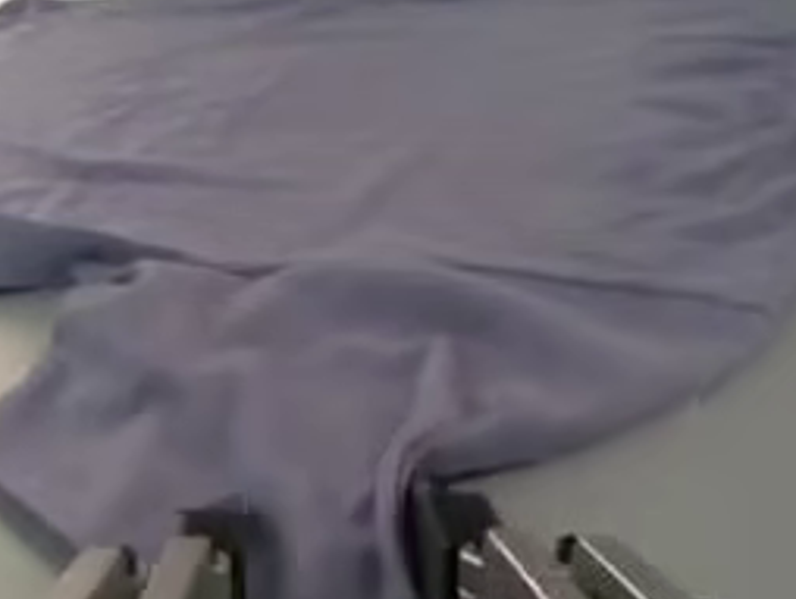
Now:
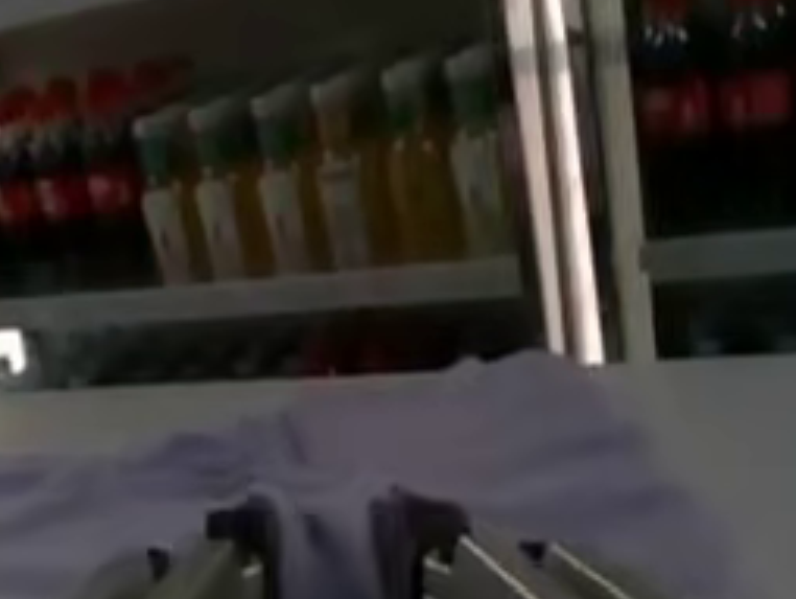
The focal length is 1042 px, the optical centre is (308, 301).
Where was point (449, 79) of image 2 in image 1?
out of view
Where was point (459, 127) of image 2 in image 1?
out of view
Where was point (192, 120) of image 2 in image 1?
out of view
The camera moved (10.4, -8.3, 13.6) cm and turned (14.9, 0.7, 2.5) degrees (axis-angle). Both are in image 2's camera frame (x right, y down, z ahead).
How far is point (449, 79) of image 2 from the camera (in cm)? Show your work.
Match in image 1: out of view, so can't triangulate
Depth by eye ≈ 102.8 cm
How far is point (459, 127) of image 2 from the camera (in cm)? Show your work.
Match in image 1: out of view, so can't triangulate
Depth by eye ≈ 102.4 cm
